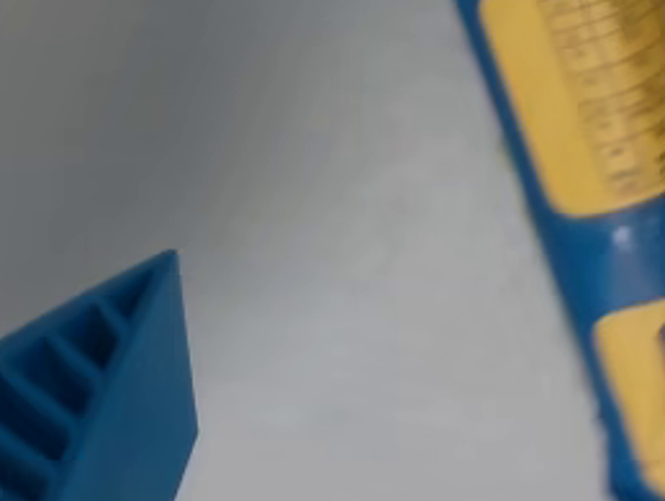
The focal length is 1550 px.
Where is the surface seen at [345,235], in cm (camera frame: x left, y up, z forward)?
(-0.3, 0.3, 33.0)

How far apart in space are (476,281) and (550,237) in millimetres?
34

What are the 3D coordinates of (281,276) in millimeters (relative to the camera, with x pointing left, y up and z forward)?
(11, -6, 336)

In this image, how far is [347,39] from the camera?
311 mm

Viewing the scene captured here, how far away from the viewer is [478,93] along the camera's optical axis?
31.3cm

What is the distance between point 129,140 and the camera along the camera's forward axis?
32.5 centimetres

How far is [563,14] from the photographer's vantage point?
0.28 m

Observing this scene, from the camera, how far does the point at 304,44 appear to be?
0.31m

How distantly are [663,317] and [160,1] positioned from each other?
117 mm

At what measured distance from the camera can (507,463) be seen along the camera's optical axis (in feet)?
1.15

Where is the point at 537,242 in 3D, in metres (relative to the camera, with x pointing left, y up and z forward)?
(-0.043, 0.002, 0.326)

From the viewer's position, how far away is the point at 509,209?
0.32 metres

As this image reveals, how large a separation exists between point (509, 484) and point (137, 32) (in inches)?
5.16

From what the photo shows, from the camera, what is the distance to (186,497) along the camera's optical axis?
0.36 meters

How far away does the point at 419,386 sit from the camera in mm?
345

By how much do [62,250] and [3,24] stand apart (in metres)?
0.05
